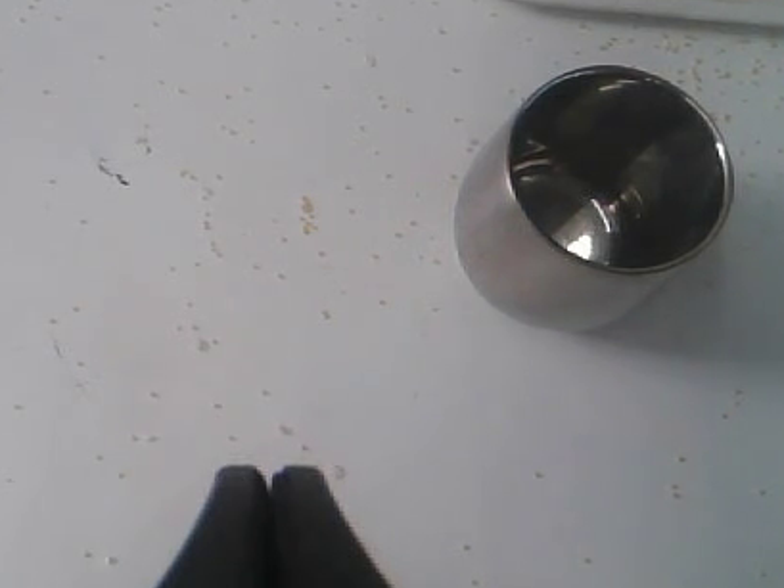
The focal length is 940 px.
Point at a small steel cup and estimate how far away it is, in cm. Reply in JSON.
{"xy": [599, 188], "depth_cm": 33.3}
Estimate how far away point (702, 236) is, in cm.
27.0
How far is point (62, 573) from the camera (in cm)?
30.5
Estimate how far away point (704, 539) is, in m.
0.315
